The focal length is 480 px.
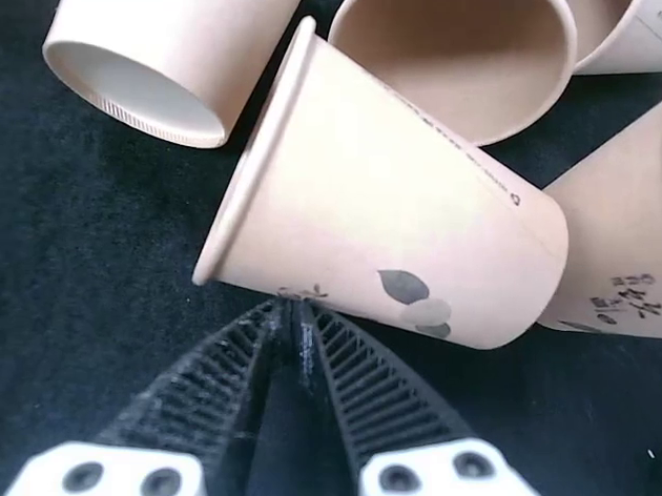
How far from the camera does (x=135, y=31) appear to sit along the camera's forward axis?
0.368ft

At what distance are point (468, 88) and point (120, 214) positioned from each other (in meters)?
0.13

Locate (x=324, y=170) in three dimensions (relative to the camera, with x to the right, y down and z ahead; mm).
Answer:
(-2, -17, 105)

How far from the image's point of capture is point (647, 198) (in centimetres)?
11.2

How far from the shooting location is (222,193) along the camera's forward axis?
165 mm

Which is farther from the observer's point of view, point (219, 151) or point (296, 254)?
point (219, 151)

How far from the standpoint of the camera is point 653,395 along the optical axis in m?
0.18

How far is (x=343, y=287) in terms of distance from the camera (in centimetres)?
11.9

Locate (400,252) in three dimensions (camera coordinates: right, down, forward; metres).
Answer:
(0.017, 0.001, 0.115)

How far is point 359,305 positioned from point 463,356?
2.47 inches

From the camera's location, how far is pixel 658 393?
177mm

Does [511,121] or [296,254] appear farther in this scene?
[511,121]

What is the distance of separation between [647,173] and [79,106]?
0.561ft

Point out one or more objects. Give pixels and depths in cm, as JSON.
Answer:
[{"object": "tipped cup", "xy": [393, 234], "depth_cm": 11.3}]

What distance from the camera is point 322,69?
0.10 metres

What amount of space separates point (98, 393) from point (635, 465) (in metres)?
0.18

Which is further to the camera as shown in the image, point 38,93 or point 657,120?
point 38,93

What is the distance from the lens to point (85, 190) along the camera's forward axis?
157mm
